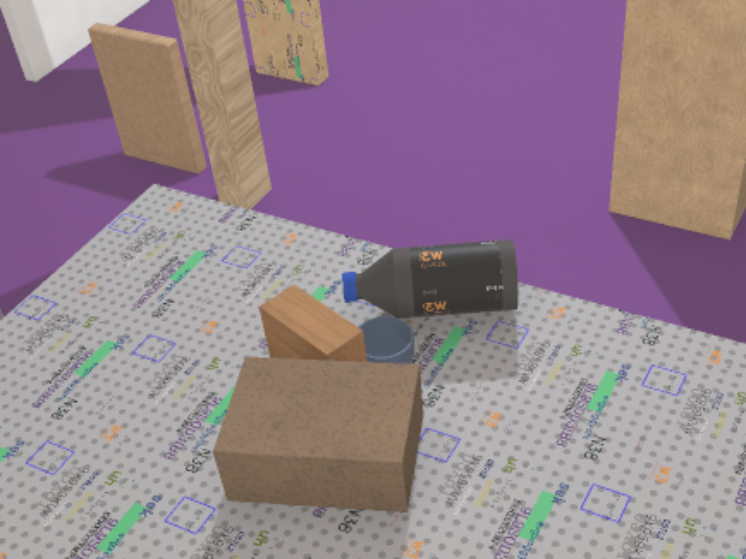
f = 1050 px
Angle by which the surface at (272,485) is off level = 90°
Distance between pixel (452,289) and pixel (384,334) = 3.3 inches
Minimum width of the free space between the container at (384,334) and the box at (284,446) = 1.9 inches
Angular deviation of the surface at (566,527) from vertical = 90°
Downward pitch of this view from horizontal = 39°
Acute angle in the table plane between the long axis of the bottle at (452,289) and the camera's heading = 87°
